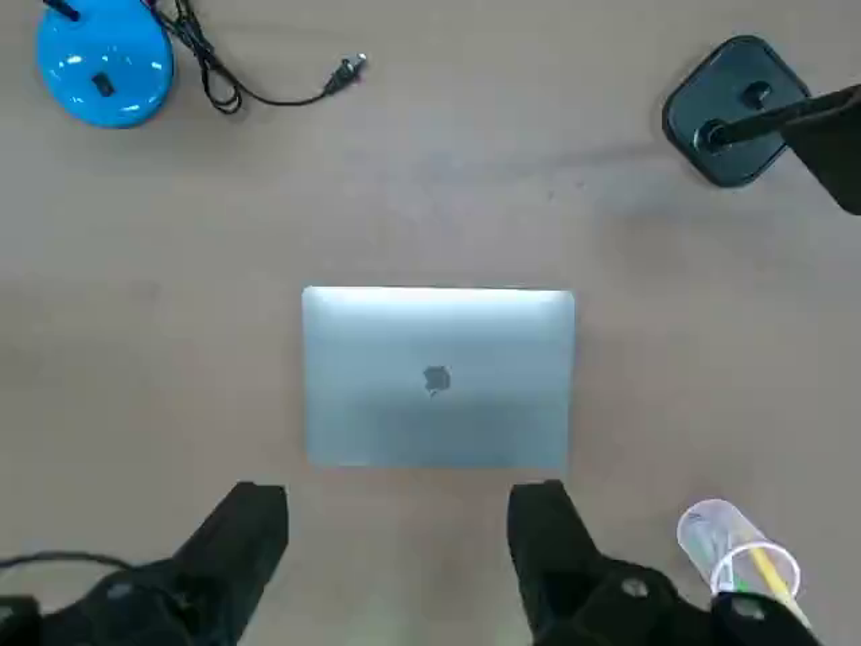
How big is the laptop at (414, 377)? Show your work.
Physical size ≈ 30.3 cm
Edge pixels: (306, 376), (571, 379)
Size in the image = √((571 - 306)² + (379 - 376)²) = 265 px
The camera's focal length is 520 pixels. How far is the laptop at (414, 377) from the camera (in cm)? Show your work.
Depth = focal length · physical size / size in the image = 520 · 30.3 / 265 = 59.5 cm
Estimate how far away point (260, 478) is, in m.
0.630
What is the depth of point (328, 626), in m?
0.667
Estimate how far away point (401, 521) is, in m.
0.638
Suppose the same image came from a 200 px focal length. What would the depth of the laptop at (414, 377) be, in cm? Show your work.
Depth = focal length · physical size / size in the image = 200 · 30.3 / 265 = 22.9 cm
